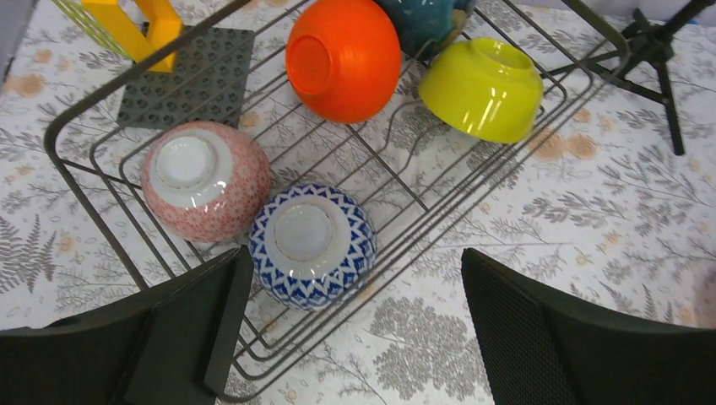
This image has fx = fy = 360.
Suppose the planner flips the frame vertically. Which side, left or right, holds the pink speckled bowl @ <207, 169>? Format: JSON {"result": "left"}
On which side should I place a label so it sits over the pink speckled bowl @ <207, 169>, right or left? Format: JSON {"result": "left"}
